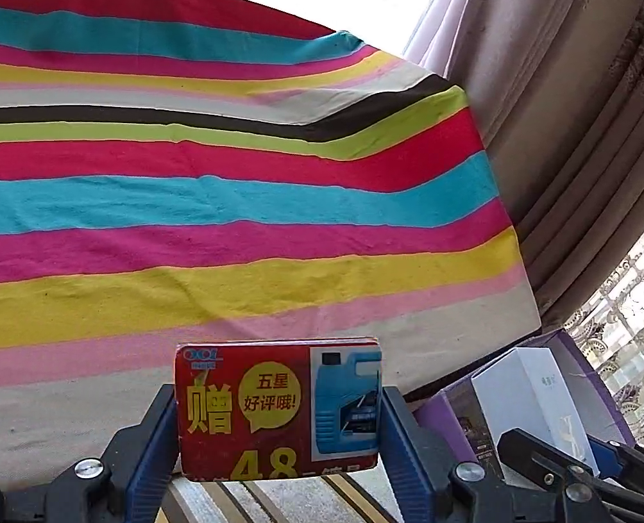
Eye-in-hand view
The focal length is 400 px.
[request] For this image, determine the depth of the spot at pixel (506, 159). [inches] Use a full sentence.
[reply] The distance between the lens and the spot at pixel (506, 159) is 32.4 inches.
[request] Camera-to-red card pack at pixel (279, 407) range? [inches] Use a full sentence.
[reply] The camera sees the red card pack at pixel (279, 407) at a depth of 3.8 inches.
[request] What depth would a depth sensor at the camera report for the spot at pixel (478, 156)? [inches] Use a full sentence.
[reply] The z-distance from the camera to the spot at pixel (478, 156) is 19.1 inches.
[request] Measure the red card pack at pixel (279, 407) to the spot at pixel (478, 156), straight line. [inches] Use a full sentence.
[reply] The red card pack at pixel (279, 407) and the spot at pixel (478, 156) are 19.0 inches apart.
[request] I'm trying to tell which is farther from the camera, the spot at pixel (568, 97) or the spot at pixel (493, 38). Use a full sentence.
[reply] As for the spot at pixel (568, 97) and the spot at pixel (493, 38), the farther away is the spot at pixel (568, 97).
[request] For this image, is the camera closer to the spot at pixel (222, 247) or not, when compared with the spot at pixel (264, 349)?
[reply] no
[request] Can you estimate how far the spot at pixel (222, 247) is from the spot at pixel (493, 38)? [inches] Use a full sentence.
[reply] Between the spot at pixel (493, 38) and the spot at pixel (222, 247), the distance is 19.9 inches.
